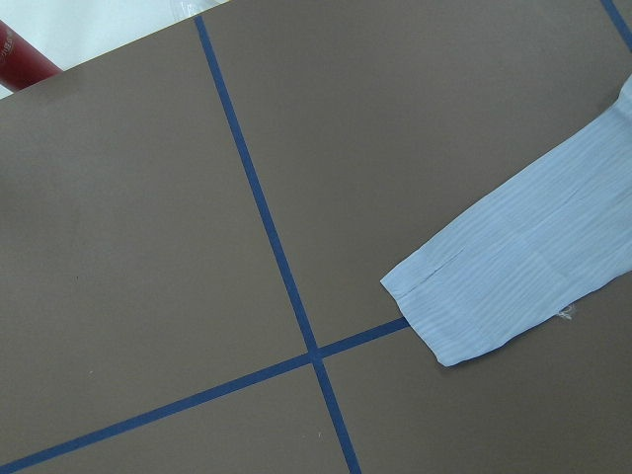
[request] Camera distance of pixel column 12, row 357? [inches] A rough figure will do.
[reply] 19 inches.
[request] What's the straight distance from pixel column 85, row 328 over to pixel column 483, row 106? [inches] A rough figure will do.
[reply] 18 inches.
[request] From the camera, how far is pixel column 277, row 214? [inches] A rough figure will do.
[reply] 18 inches.
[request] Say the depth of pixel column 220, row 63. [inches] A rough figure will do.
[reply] 20 inches.
